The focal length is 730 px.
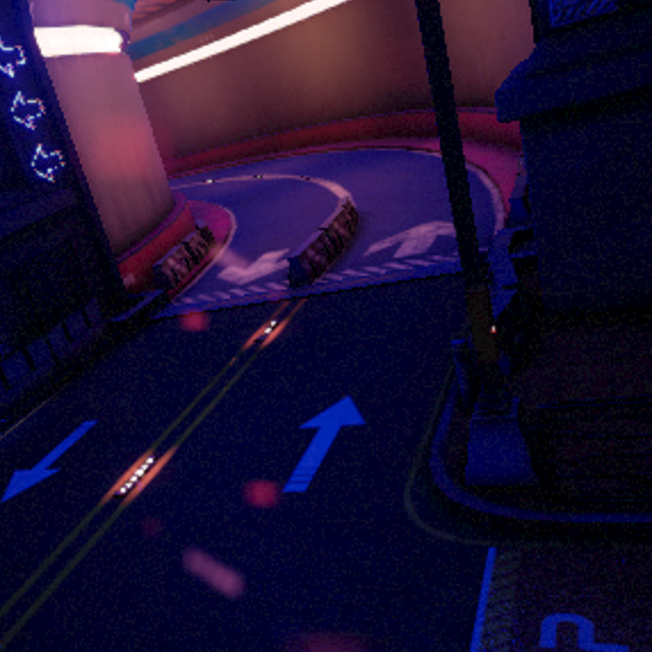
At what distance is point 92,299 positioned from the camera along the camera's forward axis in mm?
19847

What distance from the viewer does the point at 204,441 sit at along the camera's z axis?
12511mm

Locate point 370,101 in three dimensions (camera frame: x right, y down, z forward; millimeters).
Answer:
(2224, -13079, 45593)

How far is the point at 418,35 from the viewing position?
128 feet

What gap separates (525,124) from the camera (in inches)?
492

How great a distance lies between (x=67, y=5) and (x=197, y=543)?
63.7 ft

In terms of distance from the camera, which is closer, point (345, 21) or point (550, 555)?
point (550, 555)

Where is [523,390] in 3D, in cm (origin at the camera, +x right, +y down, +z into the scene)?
(280, 101, 1122)

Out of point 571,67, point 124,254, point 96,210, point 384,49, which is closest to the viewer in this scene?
point 571,67

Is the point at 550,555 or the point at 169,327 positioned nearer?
the point at 550,555

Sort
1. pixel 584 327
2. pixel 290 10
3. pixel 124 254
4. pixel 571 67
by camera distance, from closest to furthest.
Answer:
pixel 571 67 < pixel 584 327 < pixel 124 254 < pixel 290 10

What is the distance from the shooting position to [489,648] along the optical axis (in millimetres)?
6922

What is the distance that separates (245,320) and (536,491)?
36.0 ft

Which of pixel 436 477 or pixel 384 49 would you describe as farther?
pixel 384 49

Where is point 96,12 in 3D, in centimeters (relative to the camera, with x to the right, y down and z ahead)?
(-794, -1055, 2501)

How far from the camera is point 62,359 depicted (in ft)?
58.7

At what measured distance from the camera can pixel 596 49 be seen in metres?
12.0

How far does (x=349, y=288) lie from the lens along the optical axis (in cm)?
1862

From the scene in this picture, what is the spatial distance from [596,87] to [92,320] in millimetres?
13302

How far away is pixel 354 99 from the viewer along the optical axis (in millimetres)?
46911

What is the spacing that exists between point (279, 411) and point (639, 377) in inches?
221

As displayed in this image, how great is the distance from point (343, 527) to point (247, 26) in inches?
1918

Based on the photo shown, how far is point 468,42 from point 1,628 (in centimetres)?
3182
